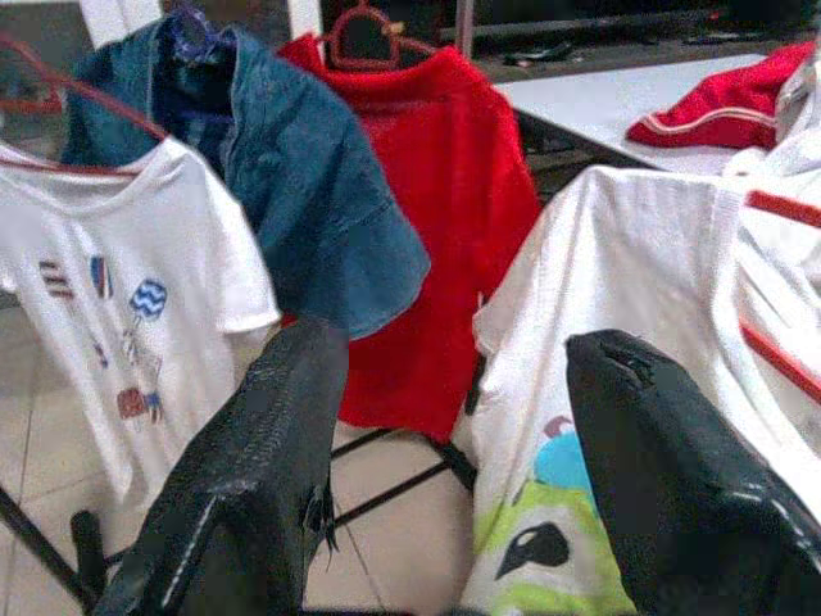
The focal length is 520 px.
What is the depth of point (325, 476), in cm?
8.2
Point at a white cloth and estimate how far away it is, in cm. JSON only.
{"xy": [135, 275], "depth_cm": 50.3}
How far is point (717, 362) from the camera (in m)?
0.277
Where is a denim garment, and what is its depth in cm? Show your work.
Pixel: (289, 148)
Opposite edges: (152, 24), (405, 308)
Size in the image = √((405 − 152)² + (308 − 24)²) = 380 px
True size ≈ 34.5 cm
Depth = focal length × true size / size in the image = 520 × 34.5 / 380 = 47.2 cm
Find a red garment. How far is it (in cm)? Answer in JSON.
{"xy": [443, 131], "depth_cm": 57.0}
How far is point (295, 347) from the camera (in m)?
0.084
